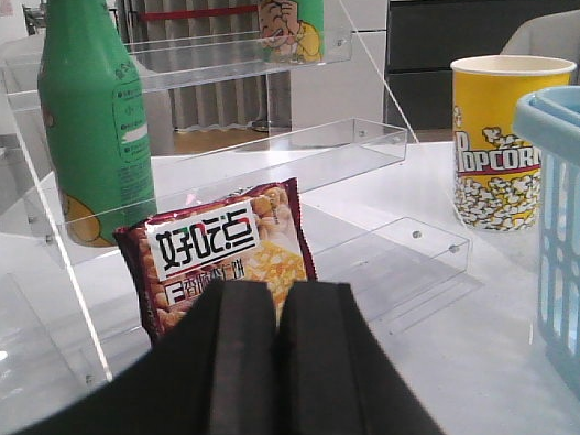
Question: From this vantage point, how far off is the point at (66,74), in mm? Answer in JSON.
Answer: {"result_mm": 330}

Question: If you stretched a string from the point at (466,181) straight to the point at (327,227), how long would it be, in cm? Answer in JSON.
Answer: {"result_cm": 16.2}

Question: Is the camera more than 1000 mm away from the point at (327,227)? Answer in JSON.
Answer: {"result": false}

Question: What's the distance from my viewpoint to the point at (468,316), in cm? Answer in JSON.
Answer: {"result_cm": 45.6}

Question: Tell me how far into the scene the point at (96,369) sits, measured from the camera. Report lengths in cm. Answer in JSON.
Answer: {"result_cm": 40.9}

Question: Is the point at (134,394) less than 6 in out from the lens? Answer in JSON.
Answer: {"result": true}

